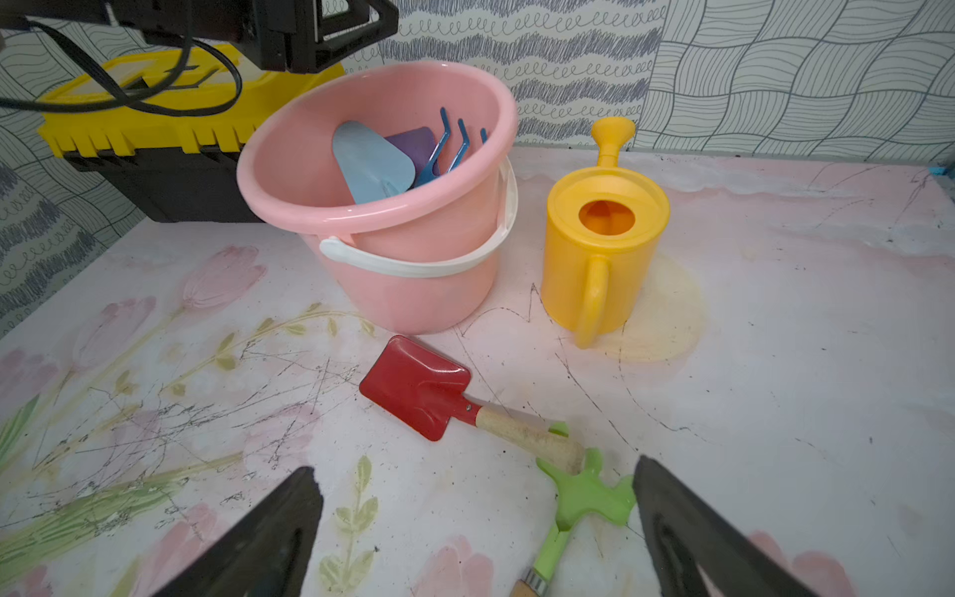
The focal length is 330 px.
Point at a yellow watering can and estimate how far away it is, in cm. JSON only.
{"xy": [608, 208], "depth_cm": 27.7}
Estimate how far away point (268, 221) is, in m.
0.217
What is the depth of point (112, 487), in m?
0.304
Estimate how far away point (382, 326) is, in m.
0.352
